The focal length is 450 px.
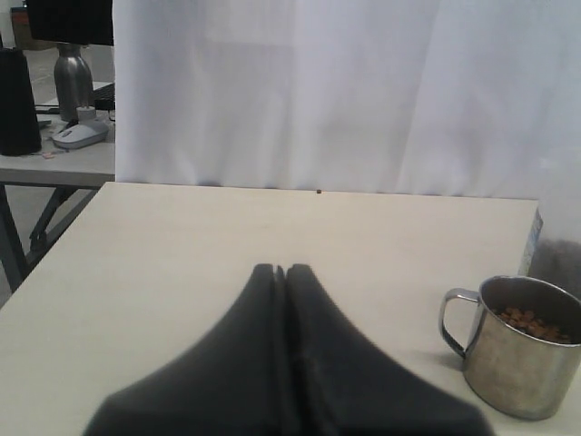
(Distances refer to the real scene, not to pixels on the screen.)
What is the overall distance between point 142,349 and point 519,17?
598mm

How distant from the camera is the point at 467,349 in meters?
0.371

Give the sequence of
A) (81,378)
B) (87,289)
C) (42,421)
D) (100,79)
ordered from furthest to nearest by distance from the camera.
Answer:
1. (100,79)
2. (87,289)
3. (81,378)
4. (42,421)

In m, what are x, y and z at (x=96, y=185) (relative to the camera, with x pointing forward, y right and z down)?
(0.742, -0.317, -0.020)

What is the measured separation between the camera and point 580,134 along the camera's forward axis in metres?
0.665

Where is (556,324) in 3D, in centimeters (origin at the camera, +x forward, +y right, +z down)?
(36.3, 21.5, 10.2)

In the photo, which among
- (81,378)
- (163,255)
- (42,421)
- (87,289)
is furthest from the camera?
(163,255)

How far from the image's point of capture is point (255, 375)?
0.208 ft

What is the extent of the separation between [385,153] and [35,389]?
514 mm

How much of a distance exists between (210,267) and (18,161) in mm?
475

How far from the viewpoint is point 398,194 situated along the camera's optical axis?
69.6 centimetres

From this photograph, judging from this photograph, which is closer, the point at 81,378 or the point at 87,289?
the point at 81,378

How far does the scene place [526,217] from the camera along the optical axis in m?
0.652

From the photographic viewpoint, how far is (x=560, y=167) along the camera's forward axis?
0.385m

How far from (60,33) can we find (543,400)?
87.2cm

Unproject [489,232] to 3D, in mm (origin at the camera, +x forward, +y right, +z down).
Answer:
(603, 269, 47)

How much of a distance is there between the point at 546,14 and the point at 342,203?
1.194 feet

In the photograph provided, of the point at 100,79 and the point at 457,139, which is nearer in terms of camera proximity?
the point at 457,139

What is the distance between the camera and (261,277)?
0.104m

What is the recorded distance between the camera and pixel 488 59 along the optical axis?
0.613 m

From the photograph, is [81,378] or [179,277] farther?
[179,277]

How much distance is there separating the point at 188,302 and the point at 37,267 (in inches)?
6.89

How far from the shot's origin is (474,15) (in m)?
0.588
